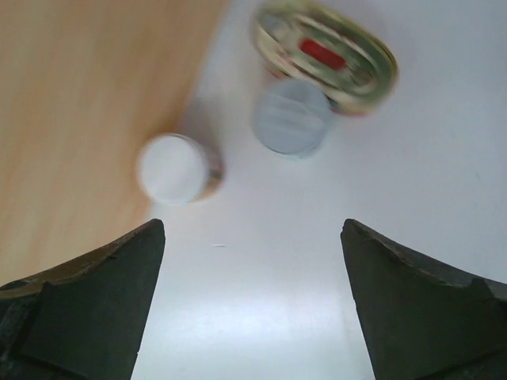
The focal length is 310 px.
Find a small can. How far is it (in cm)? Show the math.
Position in the image: (305, 41)
Edge pixels: (256, 13), (388, 94)
Size in pixels = sqrt((388 - 256)^2 + (94 - 13)^2) = 155 px
Physical size: about 14.7 cm
Depth = focal length * physical size / size in pixels = 310 * 14.7 / 155 = 29.4 cm
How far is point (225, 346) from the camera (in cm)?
35.0
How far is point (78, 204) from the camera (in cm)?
24.4
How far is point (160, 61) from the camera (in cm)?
27.1
